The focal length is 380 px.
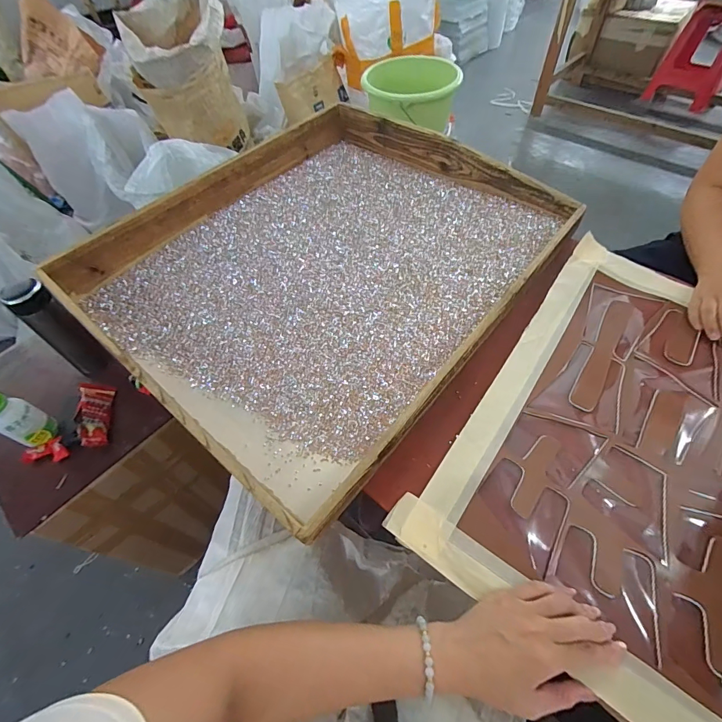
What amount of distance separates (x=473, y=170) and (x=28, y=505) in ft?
3.330

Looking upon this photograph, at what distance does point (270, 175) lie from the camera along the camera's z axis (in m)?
0.828

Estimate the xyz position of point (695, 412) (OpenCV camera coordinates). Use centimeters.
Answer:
(42.6, 6.6, 48.8)

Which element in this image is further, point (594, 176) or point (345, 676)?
point (594, 176)

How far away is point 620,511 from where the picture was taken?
43.4 centimetres

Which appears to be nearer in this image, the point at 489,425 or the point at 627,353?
the point at 489,425

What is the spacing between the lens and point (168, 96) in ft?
4.301

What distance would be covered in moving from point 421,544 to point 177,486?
2.052 feet

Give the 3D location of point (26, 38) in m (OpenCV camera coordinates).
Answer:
(-1.611, -1.555, 1.845)

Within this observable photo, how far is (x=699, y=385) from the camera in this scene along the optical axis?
518 mm

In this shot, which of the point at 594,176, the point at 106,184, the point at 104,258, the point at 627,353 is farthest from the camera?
the point at 594,176

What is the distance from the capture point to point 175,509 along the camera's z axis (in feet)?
2.854

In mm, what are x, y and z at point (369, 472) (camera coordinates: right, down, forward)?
(11, 133, 454)

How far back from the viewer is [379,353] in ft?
1.843

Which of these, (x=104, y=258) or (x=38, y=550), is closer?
(x=104, y=258)

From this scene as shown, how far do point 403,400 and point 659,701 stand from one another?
14.48 inches

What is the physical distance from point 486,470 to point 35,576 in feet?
4.108

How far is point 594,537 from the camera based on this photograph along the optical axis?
1.377 ft

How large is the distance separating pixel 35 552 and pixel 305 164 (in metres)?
1.232

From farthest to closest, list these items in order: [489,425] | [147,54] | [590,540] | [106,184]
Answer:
[106,184] → [147,54] → [489,425] → [590,540]

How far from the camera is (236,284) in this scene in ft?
2.153

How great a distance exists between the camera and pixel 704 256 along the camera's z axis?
0.618 m

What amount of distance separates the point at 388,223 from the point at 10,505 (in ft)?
2.789
